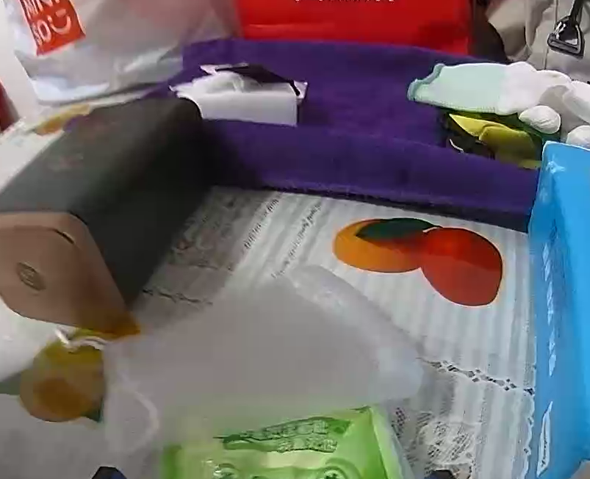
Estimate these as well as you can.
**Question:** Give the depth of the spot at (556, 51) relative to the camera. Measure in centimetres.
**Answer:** 33.1 centimetres

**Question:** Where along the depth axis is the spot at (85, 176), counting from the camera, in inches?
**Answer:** 7.1 inches

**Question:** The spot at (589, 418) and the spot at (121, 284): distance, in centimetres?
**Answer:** 18.1 centimetres

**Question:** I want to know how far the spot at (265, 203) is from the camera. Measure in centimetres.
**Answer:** 25.5 centimetres

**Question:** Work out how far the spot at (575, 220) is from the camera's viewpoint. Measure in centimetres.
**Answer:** 14.2 centimetres

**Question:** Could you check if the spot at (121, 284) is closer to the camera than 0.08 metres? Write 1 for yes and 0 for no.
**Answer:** 0

